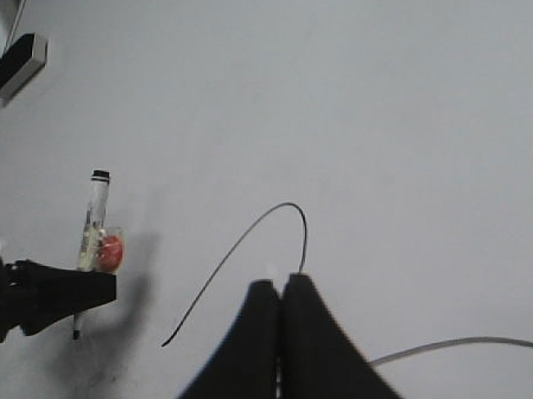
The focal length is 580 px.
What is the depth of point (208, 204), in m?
0.496
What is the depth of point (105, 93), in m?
0.645
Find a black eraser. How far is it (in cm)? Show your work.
Position in the image: (16, 64)
Opposite edges: (4, 52), (31, 79)
Apparent span = √((31 - 4)² + (79 - 52)²) = 38 px
Real span ≈ 5.1 cm
Depth = focal length × real span / apparent span = 580 × 5.1 / 38 = 77.8 cm
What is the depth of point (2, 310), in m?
0.382
